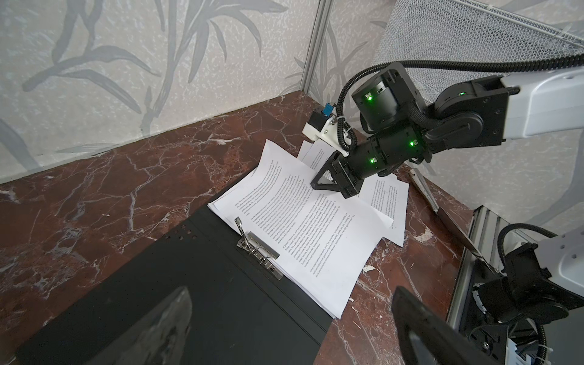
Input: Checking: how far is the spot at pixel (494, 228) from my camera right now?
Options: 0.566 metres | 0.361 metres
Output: 0.566 metres
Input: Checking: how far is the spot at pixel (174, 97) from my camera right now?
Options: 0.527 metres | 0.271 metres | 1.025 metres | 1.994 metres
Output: 0.527 metres
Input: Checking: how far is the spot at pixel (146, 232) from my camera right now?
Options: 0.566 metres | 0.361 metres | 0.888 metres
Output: 0.361 metres
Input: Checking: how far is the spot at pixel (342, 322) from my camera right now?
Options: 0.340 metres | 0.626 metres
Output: 0.340 metres
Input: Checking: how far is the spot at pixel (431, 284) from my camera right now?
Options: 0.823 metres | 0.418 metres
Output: 0.418 metres
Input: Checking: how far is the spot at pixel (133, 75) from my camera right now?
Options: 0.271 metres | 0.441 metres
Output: 0.441 metres
